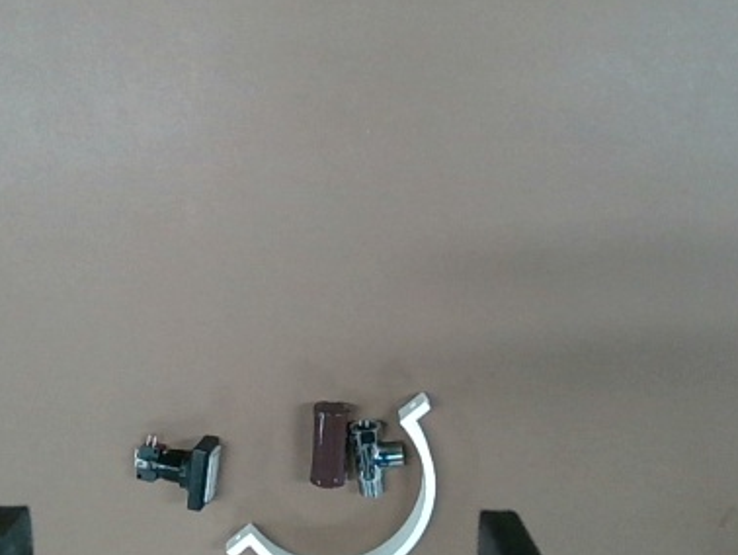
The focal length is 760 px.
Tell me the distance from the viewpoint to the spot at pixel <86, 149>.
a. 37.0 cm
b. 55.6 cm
b
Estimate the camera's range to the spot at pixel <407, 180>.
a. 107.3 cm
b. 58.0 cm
b
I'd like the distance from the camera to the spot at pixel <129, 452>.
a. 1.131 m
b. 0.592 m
b
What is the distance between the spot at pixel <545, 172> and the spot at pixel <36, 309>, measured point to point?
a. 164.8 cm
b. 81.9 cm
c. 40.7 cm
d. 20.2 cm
c
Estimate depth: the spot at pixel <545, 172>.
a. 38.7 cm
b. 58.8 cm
b
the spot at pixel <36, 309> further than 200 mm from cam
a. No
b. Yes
b
